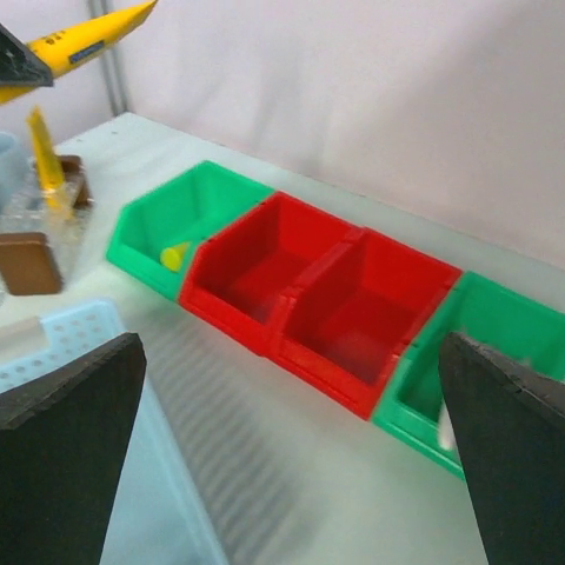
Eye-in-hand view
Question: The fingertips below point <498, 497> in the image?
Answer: No.

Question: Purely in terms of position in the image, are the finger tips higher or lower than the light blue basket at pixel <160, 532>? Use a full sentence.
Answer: The finger tips are higher in the image.

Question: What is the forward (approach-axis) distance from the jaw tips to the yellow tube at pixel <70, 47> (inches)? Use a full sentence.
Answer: Depth-wise, along the approach, the yellow tube at pixel <70, 47> lies in front of the fingers by 11.1 in.

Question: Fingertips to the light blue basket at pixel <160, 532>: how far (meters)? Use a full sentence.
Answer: The light blue basket at pixel <160, 532> lies roughly 0.319 m from the fingertips.

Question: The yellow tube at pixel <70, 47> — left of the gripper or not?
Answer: Yes

